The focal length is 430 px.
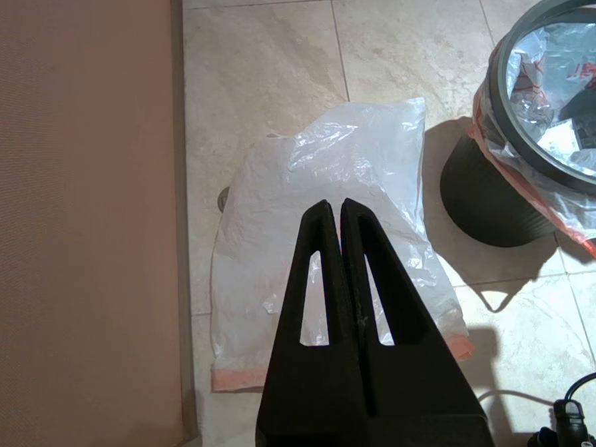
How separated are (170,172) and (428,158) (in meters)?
0.441

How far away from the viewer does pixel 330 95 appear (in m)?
0.816

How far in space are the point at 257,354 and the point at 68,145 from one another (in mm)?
335

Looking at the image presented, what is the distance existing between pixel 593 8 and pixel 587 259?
38.5cm

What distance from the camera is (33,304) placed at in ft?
0.890

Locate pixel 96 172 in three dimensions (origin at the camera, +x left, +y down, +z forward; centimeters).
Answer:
(17.3, -4.3, 37.1)

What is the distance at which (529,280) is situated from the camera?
0.694 m

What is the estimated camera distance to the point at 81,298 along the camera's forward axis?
1.078ft

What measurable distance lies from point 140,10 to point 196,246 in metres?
0.332

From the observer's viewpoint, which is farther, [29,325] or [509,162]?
[509,162]

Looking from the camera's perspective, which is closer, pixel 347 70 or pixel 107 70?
pixel 107 70

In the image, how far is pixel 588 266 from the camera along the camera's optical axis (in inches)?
27.80

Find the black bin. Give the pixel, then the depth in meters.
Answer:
(484, 201), 0.631 meters

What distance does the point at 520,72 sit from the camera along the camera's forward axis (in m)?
0.519

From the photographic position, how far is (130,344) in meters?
0.408

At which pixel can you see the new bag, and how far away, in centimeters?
(337, 148), 55.9 centimeters

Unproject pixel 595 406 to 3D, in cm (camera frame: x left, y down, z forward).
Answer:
(-43.8, 27.0, 63.1)

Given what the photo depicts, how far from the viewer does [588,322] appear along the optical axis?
2.208ft

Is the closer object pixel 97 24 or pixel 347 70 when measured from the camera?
pixel 97 24
